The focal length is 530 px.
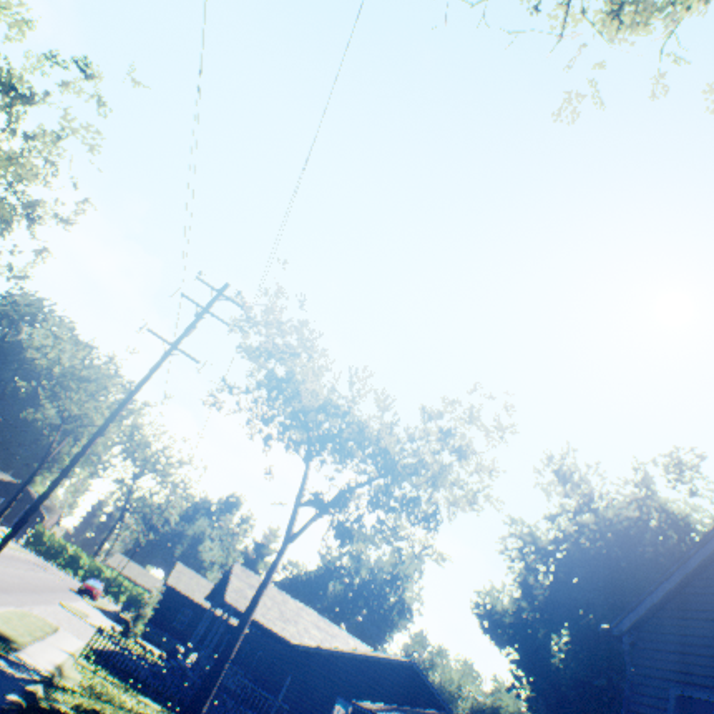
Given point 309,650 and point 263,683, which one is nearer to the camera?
point 309,650

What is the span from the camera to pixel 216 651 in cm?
5378

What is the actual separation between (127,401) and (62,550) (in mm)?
76762

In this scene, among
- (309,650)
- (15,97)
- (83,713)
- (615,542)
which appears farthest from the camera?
(615,542)

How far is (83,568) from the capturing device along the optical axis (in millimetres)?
80709

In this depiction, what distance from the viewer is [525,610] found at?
1739 inches

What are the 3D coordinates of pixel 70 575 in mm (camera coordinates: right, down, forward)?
(-38387, 28673, 76607)

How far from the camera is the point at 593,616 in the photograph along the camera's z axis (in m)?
42.6

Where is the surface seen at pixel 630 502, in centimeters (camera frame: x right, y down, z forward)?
(2059, 1052, 4042)

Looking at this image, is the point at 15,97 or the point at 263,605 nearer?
the point at 15,97

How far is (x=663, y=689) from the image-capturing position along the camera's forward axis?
1065 cm

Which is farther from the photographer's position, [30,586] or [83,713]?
[30,586]

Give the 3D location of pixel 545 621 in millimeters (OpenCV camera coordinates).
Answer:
(13770, 18724, 40105)

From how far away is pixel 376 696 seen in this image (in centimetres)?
3017

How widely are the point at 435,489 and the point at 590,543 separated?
21182mm

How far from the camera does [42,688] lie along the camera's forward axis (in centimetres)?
1509

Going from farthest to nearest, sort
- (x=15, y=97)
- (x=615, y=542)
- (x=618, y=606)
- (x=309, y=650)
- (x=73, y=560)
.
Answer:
(x=73, y=560)
(x=615, y=542)
(x=618, y=606)
(x=309, y=650)
(x=15, y=97)

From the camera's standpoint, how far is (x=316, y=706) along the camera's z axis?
95.5 ft

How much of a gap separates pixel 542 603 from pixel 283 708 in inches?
760

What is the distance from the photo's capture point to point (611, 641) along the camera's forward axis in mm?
37087

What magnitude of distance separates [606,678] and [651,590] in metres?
35.0

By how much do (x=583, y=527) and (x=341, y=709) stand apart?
21.0 meters

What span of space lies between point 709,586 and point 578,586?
99.9 ft
